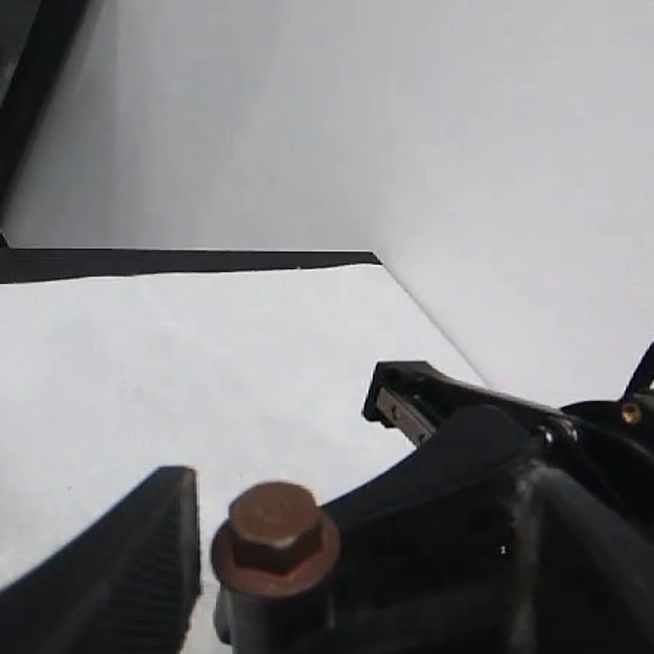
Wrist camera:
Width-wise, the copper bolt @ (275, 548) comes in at 0.020 metres.
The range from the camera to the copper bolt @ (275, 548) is 0.110 metres.
